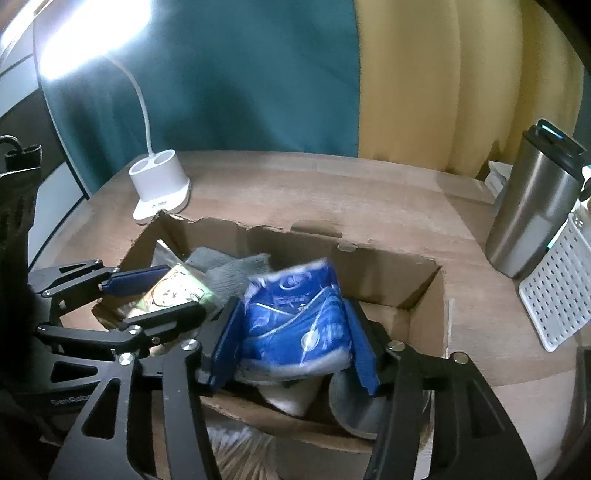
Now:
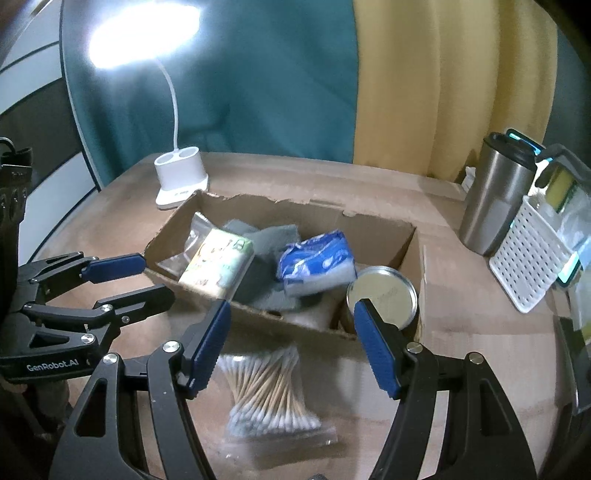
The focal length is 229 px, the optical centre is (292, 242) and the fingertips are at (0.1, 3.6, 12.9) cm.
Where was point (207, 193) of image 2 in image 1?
[171, 214]
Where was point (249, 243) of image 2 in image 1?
[208, 294]
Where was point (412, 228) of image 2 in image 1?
[435, 266]
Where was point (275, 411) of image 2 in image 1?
out of view
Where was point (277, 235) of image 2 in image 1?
[245, 268]
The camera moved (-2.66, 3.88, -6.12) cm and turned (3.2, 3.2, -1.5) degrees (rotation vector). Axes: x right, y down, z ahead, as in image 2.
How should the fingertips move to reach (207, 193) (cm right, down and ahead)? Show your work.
In image 1: (171, 214)
Lens distortion: too large to triangulate
Depth by eye ≈ 25.9 cm
Right of the camera ≈ -10.2 cm
Down from the camera ≈ -5.9 cm
From the fingertips = (right, down, depth) - fingertips = (-10.2, -5.9, 25.9) - (0.1, 3.6, 12.9) = (-10.3, -9.5, 13.0) cm
Is that point where the fingertips would close? no
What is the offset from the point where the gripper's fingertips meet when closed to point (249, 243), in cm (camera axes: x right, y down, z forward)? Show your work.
In image 1: (208, 294)
Lens distortion: small
Without the rotation = (208, 294) rotated by (-3.2, -3.2, 1.5) degrees = (190, 307)
Shift in y = 307 - 243 = 64 px
Pixels from centre = 307 - 242 = 65 px
Depth = (focal length · move down - pixels from centre · move ahead) / shift = (229 · 3.88 - 65 · (-6.12)) / 64 = (888.52 - (-397.8)) / 64 = 1286.32 / 64 = 20.1 cm
Right of the camera = (x - centre x) · depth / focal length = (249 - 292) · 20.1 / 229 = -3.8 cm
Down from the camera = (y - centre y) · depth / focal length = (243 - 242) · 20.1 / 229 = 0.1 cm
From the fingertips = (right, down, depth) - fingertips = (-3.8, 0.1, 20.1) - (0.1, 3.6, 12.9) = (-3.9, -3.5, 7.2) cm
Is that point where the fingertips would close? no
